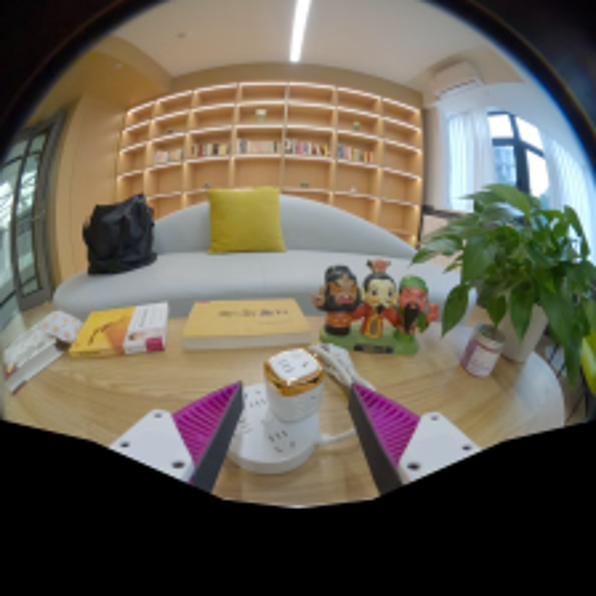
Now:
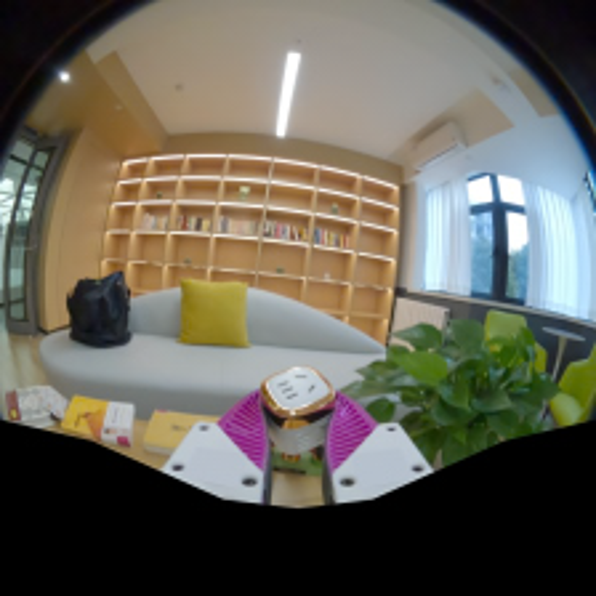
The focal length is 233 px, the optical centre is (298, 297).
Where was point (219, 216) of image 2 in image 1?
[237, 139]
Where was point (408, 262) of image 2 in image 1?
[433, 181]
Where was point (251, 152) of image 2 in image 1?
[264, 79]
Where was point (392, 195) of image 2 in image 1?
[413, 117]
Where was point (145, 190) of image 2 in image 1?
[154, 129]
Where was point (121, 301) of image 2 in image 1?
[144, 219]
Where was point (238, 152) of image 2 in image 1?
[250, 81]
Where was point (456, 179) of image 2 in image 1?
[476, 110]
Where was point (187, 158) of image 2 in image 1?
[196, 93]
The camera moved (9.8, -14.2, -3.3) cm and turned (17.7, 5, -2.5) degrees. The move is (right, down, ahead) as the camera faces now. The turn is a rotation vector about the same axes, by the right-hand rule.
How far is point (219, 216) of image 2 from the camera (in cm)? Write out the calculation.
In image 1: (237, 139)
Lens distortion: too large to triangulate
Depth by eye ≈ 247.2 cm
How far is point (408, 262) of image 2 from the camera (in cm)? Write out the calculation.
In image 1: (433, 181)
Lens distortion: too large to triangulate
Depth by eye ≈ 277.6 cm
